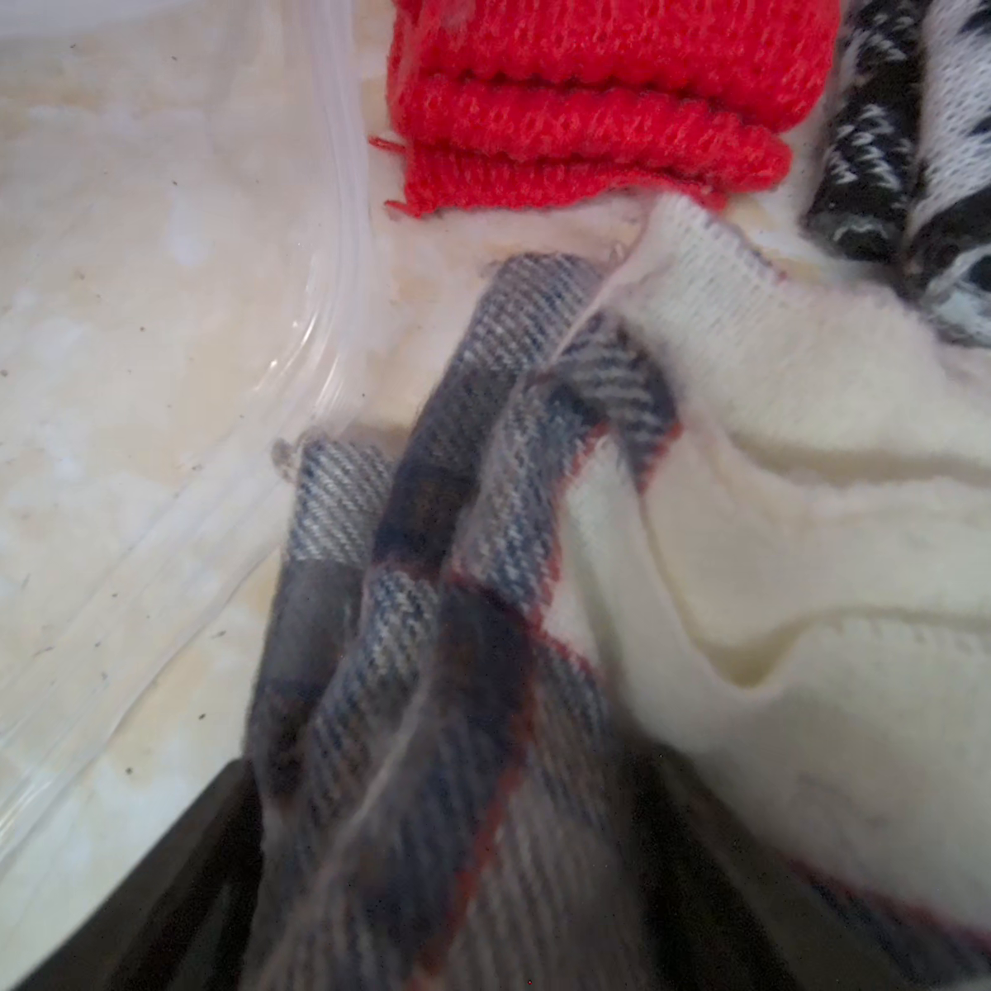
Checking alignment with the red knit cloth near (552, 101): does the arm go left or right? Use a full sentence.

For alignment with the red knit cloth, the direction of travel is right.

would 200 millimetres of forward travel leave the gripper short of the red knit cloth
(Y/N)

N.

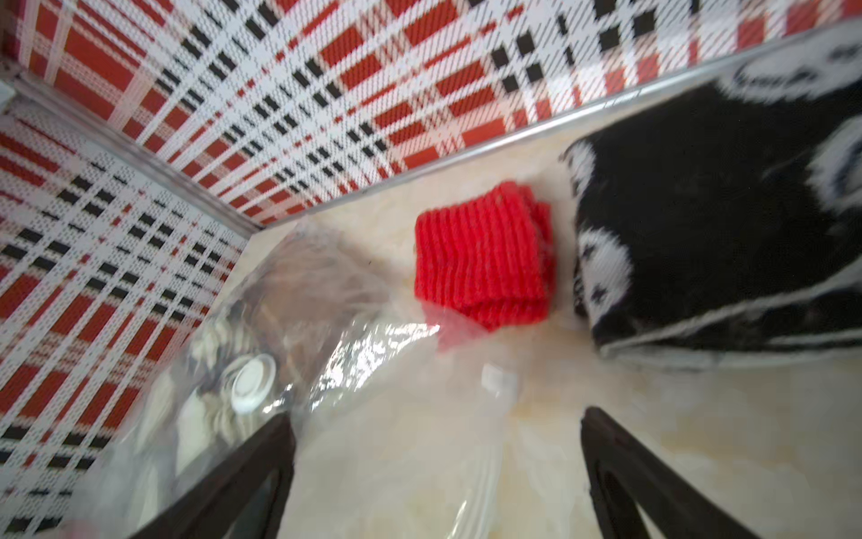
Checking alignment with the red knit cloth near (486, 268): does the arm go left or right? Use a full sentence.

For alignment with the red knit cloth, the direction of travel is right.

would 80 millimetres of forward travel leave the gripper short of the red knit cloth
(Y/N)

Y.

